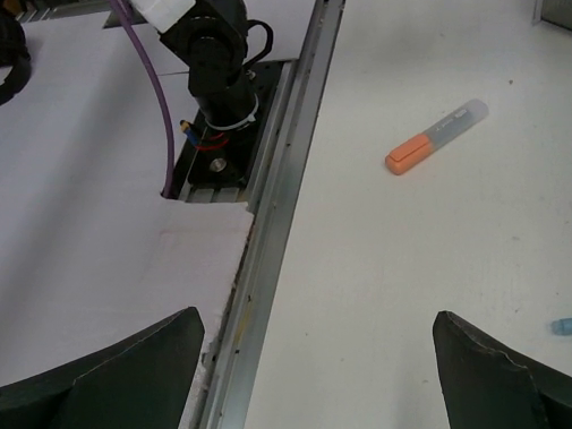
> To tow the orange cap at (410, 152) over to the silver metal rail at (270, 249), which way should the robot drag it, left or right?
Left
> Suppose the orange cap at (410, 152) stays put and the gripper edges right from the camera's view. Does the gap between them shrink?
Yes
